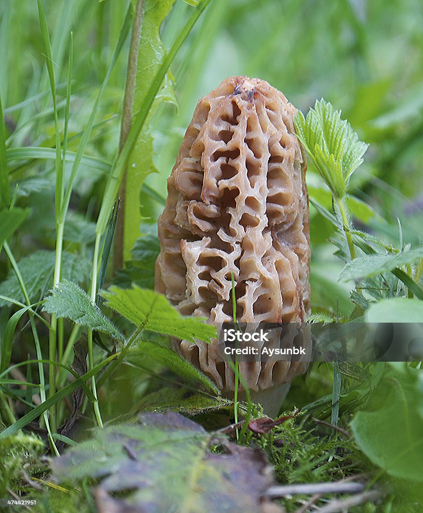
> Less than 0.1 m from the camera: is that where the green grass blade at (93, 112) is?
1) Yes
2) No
2)
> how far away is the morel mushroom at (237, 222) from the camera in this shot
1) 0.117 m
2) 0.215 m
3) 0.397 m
2)
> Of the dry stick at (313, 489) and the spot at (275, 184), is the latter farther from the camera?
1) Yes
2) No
1)
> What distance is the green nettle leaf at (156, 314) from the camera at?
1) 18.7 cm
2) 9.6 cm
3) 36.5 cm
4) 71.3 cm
1)
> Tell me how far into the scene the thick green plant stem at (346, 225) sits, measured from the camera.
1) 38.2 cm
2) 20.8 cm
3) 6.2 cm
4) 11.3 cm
2)
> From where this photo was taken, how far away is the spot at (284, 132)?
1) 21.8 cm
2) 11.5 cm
1)
